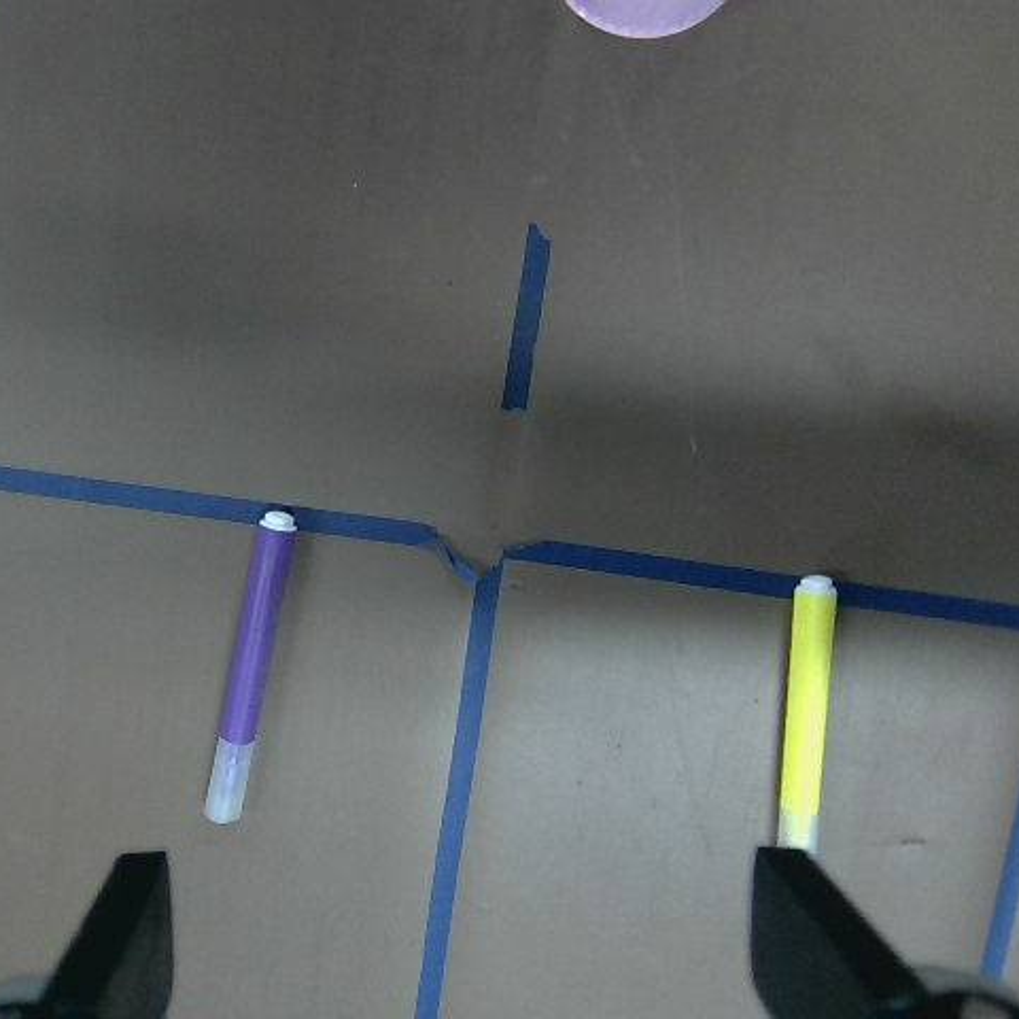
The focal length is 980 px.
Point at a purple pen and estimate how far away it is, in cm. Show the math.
Pixel: (272, 550)
Opposite edges: (219, 823), (280, 513)
Span in the image = √((280 - 219)² + (823 - 513)²) = 316 px
Real span ≈ 13.6 cm
Depth = focal length × real span / span in the image = 980 × 13.6 / 316 = 42.2 cm
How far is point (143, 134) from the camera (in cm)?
38.9
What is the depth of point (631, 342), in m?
0.393
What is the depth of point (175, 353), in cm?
39.9
